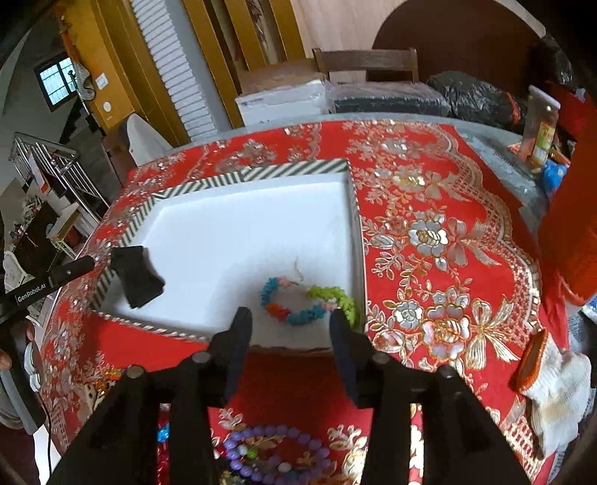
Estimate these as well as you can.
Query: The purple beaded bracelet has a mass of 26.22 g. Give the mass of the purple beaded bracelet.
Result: 26.22 g
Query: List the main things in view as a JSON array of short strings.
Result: ["shallow white box with striped rim", "multicoloured beaded bracelet", "purple beaded bracelet", "small black cloth-like item", "floral tablecloth", "white and orange glove-like item", "clear plastic container", "wooden chair", "black plastic bag", "black gripper", "metal railing", "window"]
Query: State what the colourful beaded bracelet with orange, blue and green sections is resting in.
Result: It is resting in the shallow white box with a striped rim.
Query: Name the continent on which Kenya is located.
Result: Kenya is located in Africa.
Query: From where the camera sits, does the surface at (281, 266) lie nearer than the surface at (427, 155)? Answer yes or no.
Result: yes
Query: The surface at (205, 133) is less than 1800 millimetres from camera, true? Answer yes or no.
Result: yes
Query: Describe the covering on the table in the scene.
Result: The table is covered with a red cloth patterned with gold and silver flowers.
